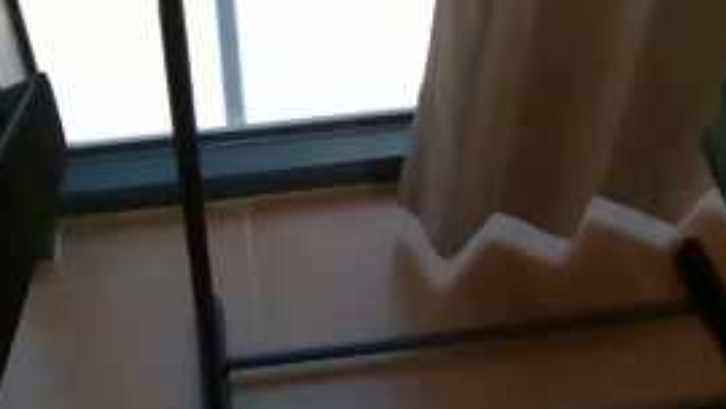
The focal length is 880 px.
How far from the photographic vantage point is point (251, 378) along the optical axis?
127.2cm

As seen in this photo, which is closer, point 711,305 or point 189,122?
point 189,122

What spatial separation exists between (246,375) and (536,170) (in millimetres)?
524

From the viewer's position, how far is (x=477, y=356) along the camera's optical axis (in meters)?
1.311

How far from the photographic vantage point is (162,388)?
1.249 metres

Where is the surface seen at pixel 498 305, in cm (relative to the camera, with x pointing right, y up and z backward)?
(20.4, -15.2, -137.0)

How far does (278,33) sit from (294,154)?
0.216m

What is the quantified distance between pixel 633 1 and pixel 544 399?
22.10 inches

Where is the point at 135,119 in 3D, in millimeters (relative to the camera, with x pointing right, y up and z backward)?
(-383, 143, -1449)

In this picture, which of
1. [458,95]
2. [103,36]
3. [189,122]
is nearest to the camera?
[189,122]

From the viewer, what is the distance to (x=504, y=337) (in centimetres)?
132.6

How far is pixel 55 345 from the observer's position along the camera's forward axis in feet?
4.230

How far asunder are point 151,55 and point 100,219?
0.298m

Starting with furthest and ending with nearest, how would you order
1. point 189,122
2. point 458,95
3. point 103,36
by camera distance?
point 103,36, point 458,95, point 189,122

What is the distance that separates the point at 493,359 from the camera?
1308mm

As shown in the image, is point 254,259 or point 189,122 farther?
point 254,259

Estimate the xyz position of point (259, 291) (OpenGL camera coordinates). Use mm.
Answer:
(-163, -133, -1364)

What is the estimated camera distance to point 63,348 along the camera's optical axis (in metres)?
1.286

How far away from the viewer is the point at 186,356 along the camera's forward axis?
1.284m

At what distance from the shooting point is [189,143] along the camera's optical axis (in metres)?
0.824

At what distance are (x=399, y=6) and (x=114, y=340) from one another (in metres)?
0.677

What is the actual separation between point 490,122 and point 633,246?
1.350 feet
